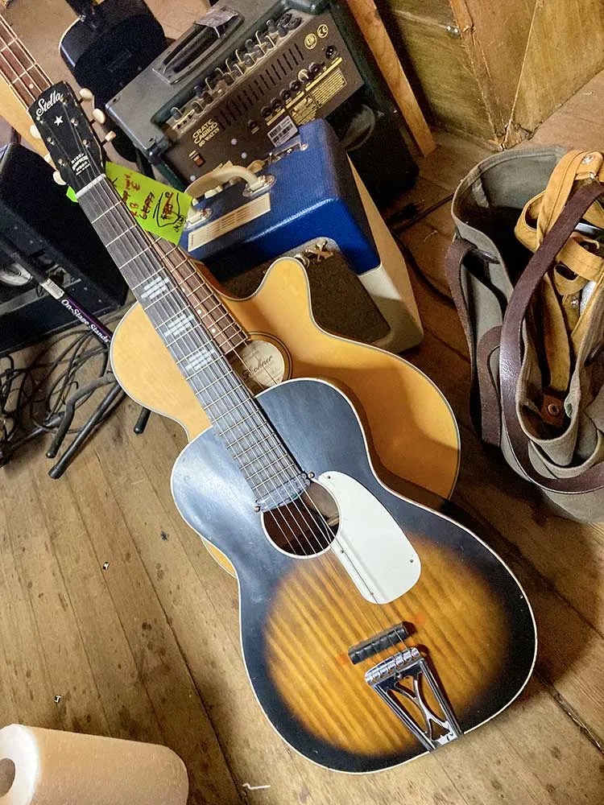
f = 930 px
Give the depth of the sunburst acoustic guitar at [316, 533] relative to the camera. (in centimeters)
Roughly 113.5 centimeters from the viewpoint.
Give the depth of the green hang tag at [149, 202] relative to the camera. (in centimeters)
Roughly 125.6 centimeters from the viewpoint.
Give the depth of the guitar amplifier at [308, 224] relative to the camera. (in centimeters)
Roughly 129.3 centimeters from the viewpoint.
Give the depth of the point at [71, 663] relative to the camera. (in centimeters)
Roughly 142.3 centimeters from the viewpoint.
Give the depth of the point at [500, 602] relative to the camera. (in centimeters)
Roughly 105.1 centimeters from the viewpoint.
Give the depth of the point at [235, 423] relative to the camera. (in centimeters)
Roughly 117.0 centimeters from the viewpoint.
